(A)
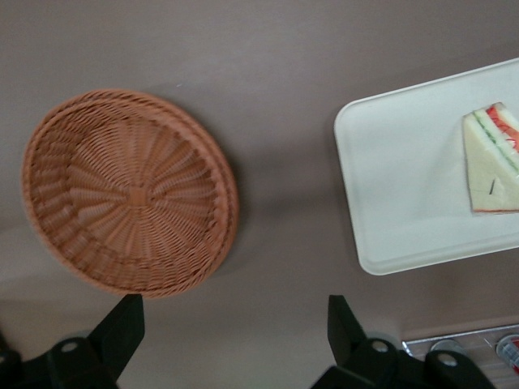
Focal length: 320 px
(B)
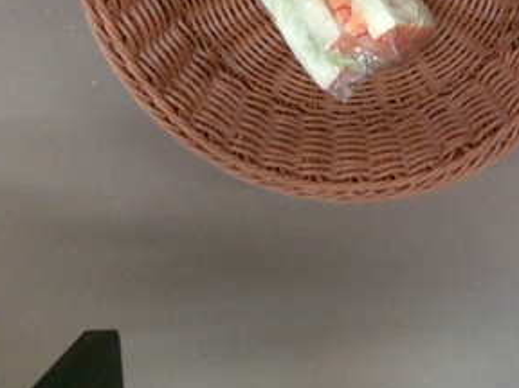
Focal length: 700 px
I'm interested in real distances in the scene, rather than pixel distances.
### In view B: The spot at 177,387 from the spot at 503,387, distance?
It's about 26.3 centimetres.

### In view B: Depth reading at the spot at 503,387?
About 55.5 centimetres from the camera.

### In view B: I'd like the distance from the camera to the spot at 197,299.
That's 55.3 centimetres.

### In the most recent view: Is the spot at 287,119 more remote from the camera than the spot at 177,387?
No.

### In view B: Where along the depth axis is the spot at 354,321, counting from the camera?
I'd estimate 54.3 centimetres.

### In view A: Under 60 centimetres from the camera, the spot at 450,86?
Yes.

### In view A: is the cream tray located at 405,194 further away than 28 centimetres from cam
Yes.

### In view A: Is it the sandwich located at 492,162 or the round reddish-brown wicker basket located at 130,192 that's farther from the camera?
The round reddish-brown wicker basket lies farther out.

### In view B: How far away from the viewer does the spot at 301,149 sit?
Somewhere near 43.7 centimetres.

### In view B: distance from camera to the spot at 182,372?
Roughly 59.3 centimetres.

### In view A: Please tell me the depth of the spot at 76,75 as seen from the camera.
Estimated at 41.9 centimetres.

